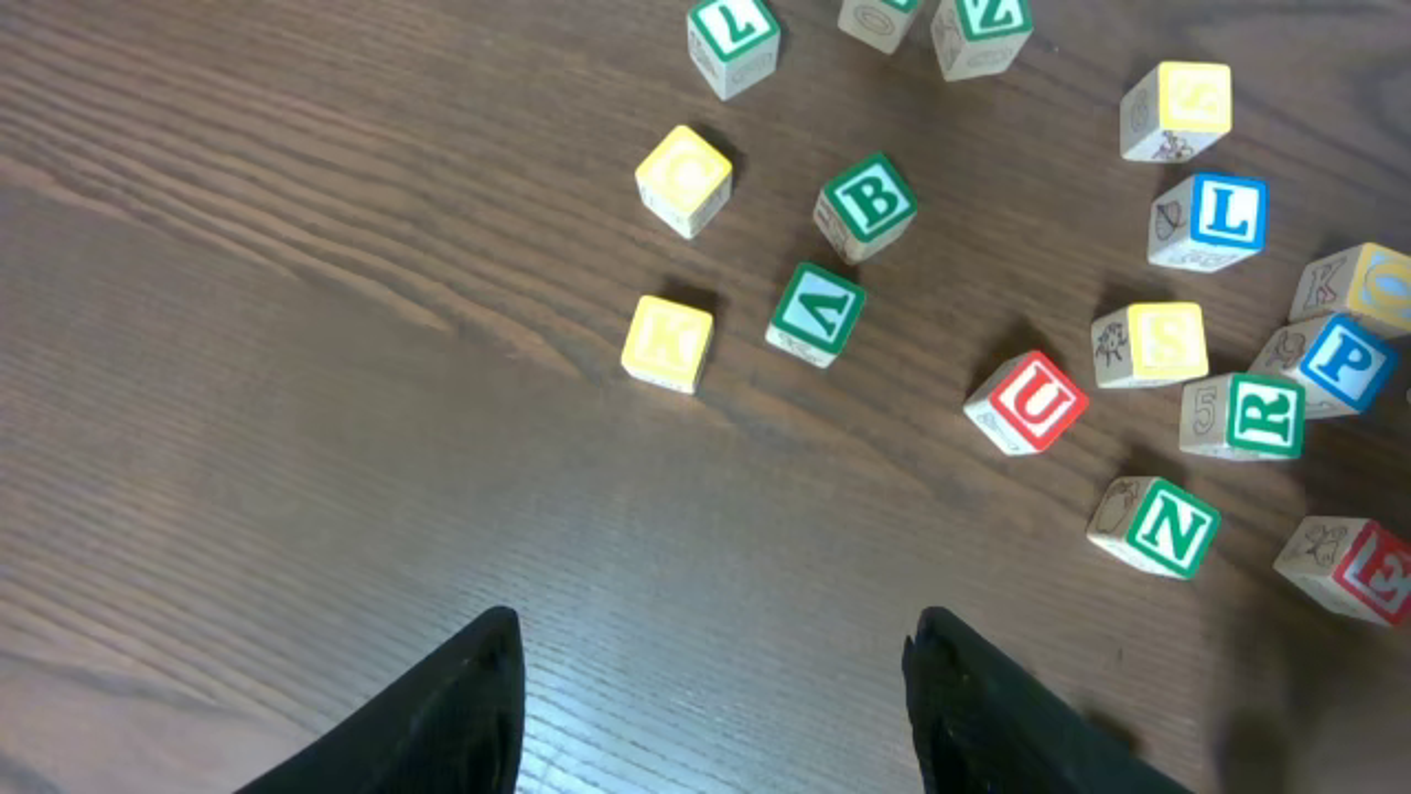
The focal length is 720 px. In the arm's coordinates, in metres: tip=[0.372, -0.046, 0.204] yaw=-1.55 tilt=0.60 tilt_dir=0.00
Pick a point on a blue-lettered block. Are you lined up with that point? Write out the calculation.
Blue-lettered block: pixel (1213, 210)
Where the gripper would land, going straight down: (700, 550)
Gap right in the image ≈ 0.206 m
Gap up in the image ≈ 0.140 m
Image right, in the arm's axes = (cos(yaw), sin(yaw)) = (cos(-1.55), sin(-1.55)) = (0.021, -1.000)
Image up, in the arm's axes = (-sin(yaw), cos(yaw)) = (1.000, 0.021)
Move = gap right × image right + gap up × image up = 0.206 × (0.021, -1.000) + 0.140 × (1.000, 0.021) = (0.144, -0.203) m
Target = tip + move = (0.372, -0.046) + (0.144, -0.203) = (0.516, -0.249) m
Distance to move = √(0.144² + (-0.203)²) = 0.249 m
Lined up (within 0.02 m)? 0.249 ≥ 0.02, so no
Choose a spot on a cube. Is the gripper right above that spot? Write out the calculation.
Cube: pixel (1149, 338)
Where the gripper would land, going straight down: (700, 550)
Gap right in the image ≈ 0.177 m
Gap up in the image ≈ 0.086 m
Image right, in the arm's axes = (cos(yaw), sin(yaw)) = (cos(-1.55), sin(-1.55)) = (0.021, -1.000)
Image up, in the arm's axes = (-sin(yaw), cos(yaw)) = (1.000, 0.021)
Move = gap right × image right + gap up × image up = 0.177 × (0.021, -1.000) + 0.086 × (1.000, 0.021) = (0.090, -0.175) m
Target = tip + move = (0.372, -0.046) + (0.090, -0.175) = (0.462, -0.221) m
Distance to move = √(0.090² + (-0.175)²) = 0.197 m
Lined up (within 0.02 m)? 0.197 ≥ 0.02, so no
